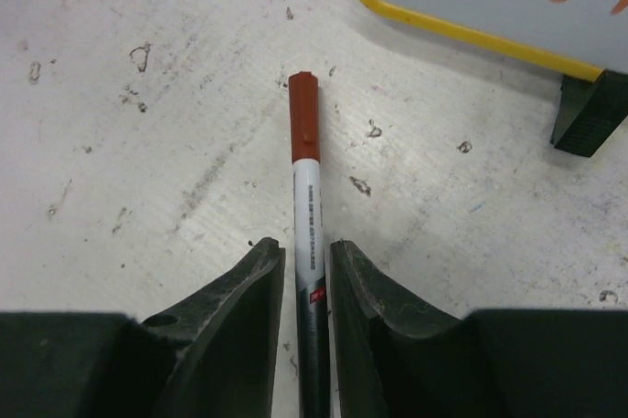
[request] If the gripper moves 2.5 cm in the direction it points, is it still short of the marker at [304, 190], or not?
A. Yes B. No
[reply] B
